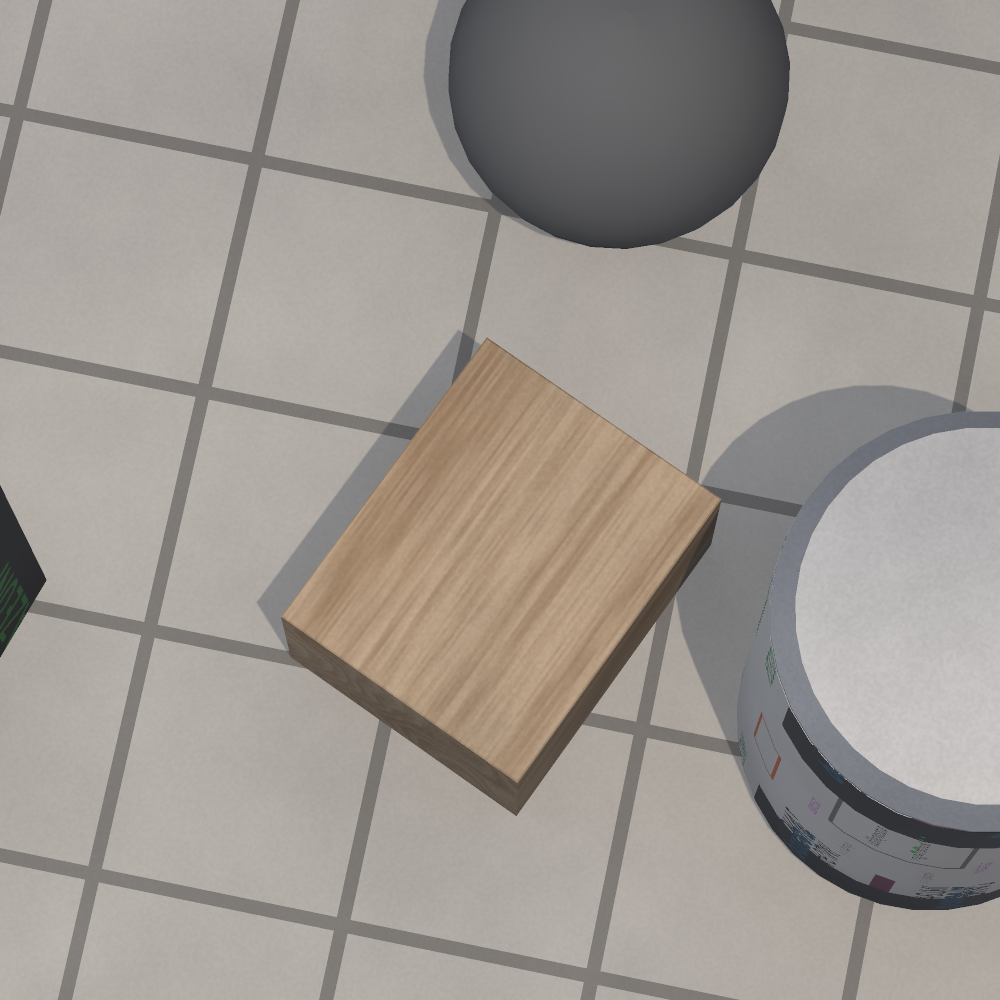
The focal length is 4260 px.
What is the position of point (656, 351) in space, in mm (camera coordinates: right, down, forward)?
(31, -30, 853)

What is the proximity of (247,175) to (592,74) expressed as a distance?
0.309ft

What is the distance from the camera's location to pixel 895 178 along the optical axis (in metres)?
0.861

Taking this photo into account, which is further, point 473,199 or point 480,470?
point 473,199

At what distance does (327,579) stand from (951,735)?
0.445 feet

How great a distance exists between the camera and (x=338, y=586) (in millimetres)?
800

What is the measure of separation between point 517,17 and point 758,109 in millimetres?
49

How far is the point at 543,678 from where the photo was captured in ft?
2.613

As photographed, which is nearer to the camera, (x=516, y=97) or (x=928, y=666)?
(x=928, y=666)

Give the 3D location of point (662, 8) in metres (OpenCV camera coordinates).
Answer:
(0.031, -0.092, 0.800)

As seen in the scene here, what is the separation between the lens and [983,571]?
0.730 metres

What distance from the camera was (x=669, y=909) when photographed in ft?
2.716

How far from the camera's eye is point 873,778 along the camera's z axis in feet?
2.375

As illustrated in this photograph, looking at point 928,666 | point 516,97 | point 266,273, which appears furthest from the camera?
point 266,273

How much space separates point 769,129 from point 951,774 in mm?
154

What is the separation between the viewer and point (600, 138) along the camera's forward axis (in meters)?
0.801

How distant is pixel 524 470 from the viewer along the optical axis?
2.642 ft
